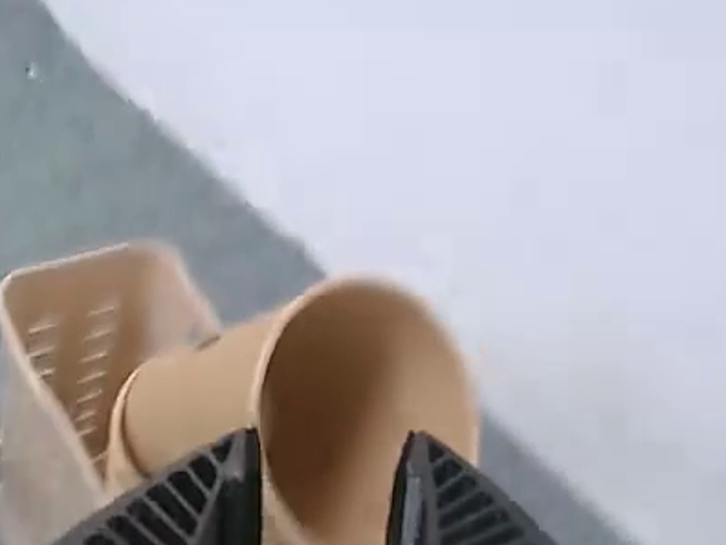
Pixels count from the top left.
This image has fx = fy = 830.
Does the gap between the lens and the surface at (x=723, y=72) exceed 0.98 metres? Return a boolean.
False
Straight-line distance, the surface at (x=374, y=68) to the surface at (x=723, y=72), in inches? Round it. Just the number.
8
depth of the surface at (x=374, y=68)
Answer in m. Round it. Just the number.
0.51
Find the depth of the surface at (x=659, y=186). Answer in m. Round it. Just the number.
0.44
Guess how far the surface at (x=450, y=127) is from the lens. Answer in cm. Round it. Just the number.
49
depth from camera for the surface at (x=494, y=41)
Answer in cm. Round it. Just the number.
46
